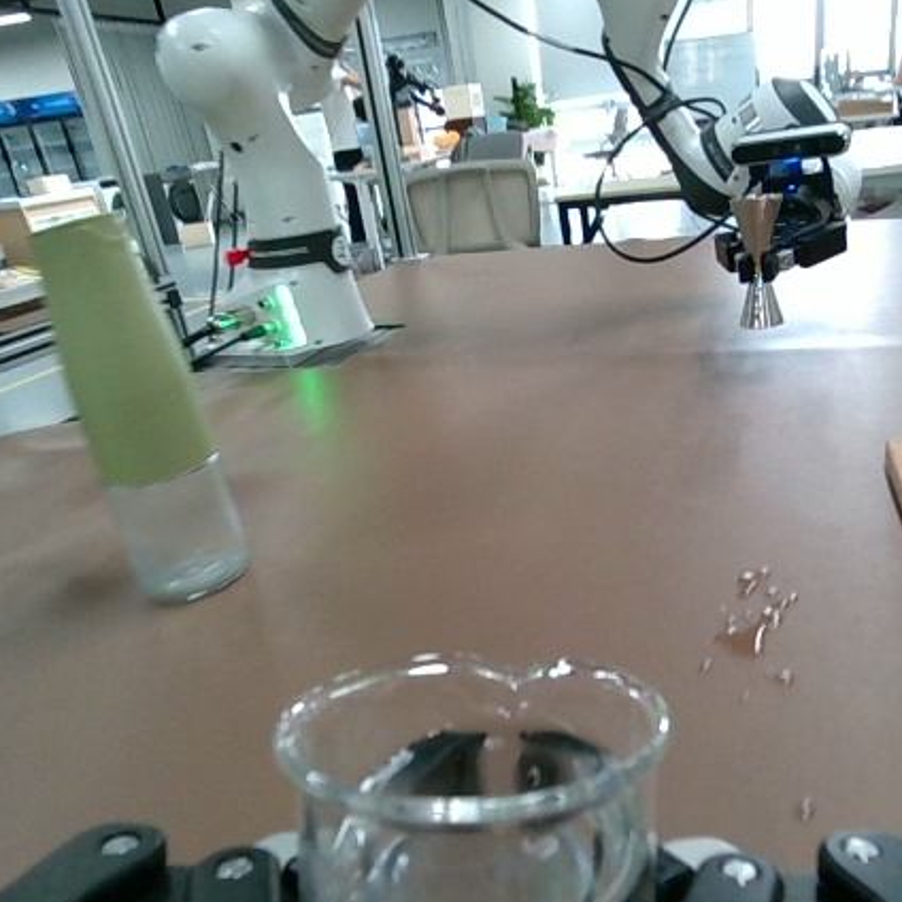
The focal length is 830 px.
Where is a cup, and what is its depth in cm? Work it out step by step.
Location: (479, 852)
Edges: (303, 828), (652, 828)
Apparent span = 652 - 303 = 349 px
True span ≈ 4.5 cm
Distance from the camera = focal length * true span / apparent span = 830 * 4.5 / 349 = 10.7 cm
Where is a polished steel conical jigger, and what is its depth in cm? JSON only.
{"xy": [758, 209], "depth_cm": 75.6}
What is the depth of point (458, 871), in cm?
9.9
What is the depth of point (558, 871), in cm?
11.1
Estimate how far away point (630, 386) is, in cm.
82.0
